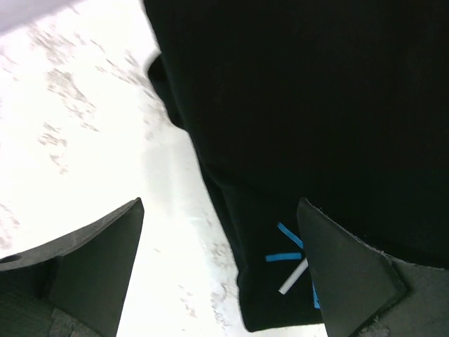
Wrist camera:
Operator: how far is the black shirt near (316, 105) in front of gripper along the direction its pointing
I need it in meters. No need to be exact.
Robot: 0.05 m
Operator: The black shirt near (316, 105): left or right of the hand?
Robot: Right
